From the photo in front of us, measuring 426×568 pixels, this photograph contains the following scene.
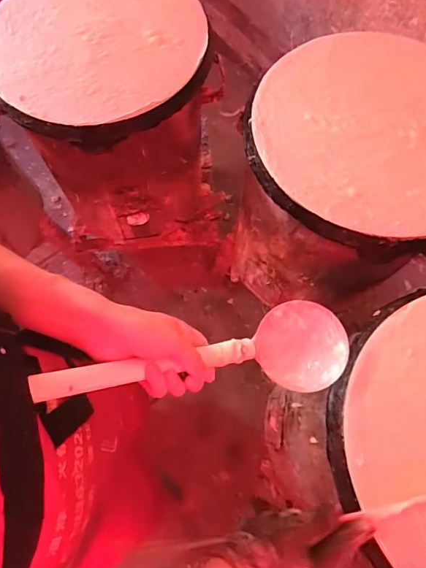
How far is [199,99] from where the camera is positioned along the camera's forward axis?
0.759 metres

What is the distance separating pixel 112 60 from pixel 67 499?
0.620 meters

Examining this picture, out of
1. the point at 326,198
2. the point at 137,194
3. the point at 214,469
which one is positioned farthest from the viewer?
the point at 214,469

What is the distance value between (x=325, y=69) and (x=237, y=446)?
1030 millimetres

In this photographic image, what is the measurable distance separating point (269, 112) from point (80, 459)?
546 millimetres

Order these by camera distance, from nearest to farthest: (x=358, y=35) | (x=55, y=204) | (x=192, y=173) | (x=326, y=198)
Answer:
1. (x=326, y=198)
2. (x=358, y=35)
3. (x=192, y=173)
4. (x=55, y=204)

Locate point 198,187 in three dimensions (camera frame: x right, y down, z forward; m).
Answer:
(-0.038, -0.247, 1.034)

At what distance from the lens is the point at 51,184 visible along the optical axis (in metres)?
1.451

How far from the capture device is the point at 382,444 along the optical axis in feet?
1.637

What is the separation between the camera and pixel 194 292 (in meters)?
1.357

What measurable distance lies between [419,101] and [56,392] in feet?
2.163

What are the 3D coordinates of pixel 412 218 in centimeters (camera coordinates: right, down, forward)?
(27.3, -9.2, 58.3)

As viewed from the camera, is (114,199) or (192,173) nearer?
(114,199)

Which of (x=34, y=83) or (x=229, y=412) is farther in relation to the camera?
(x=229, y=412)

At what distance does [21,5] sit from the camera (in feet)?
2.231

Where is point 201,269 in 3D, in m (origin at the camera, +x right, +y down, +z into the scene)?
(-0.041, -0.051, 1.376)

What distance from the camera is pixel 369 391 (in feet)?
1.710

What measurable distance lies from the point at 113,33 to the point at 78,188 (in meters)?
0.301

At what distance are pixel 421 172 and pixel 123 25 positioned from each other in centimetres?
53.3

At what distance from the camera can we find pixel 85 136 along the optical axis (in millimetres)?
624

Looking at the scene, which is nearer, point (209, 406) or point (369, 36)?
point (369, 36)

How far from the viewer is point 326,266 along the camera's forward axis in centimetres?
70.5

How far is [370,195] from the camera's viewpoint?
58.9cm
